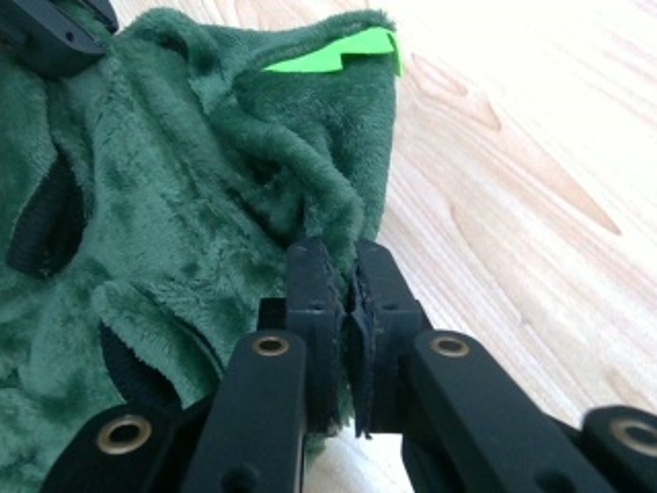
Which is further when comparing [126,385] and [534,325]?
[534,325]

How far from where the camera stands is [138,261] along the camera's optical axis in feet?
0.38

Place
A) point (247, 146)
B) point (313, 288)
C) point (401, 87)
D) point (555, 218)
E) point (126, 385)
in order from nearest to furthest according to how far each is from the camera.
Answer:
point (313, 288)
point (126, 385)
point (247, 146)
point (555, 218)
point (401, 87)

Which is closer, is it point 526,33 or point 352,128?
point 352,128

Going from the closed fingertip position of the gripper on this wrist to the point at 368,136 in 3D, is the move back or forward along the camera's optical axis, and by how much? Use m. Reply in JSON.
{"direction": "forward", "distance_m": 0.019}

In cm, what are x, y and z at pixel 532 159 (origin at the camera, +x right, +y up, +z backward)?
(9.7, 4.2, -22.0)

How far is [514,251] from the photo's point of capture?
202 millimetres

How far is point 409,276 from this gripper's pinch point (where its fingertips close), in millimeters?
89

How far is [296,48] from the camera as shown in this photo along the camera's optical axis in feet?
0.44

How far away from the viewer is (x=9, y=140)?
11.9 centimetres

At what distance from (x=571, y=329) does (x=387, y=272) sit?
0.443ft

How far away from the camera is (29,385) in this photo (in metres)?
0.13

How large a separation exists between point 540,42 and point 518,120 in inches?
2.16

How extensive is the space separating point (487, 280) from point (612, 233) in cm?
6.4

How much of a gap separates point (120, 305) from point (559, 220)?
7.40 inches

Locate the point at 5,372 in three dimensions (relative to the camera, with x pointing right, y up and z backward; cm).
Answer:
(-10.2, -4.0, -13.2)

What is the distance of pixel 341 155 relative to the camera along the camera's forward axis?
0.439 feet

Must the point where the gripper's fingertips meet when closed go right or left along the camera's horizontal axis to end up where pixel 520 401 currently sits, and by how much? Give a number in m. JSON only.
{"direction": "right", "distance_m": 0.024}

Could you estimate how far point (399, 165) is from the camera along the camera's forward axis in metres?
0.21

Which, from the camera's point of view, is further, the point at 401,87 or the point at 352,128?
the point at 401,87

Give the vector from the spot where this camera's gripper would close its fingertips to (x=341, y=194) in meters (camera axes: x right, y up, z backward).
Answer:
(0.002, 0.019, 0.002)

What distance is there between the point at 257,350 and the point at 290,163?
60mm

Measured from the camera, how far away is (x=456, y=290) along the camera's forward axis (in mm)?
194

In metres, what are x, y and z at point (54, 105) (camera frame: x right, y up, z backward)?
(-0.080, 0.041, -0.124)

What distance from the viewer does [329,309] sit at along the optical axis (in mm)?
80

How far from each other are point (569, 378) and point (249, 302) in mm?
143

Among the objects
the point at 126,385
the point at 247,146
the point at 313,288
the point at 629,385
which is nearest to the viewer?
the point at 313,288
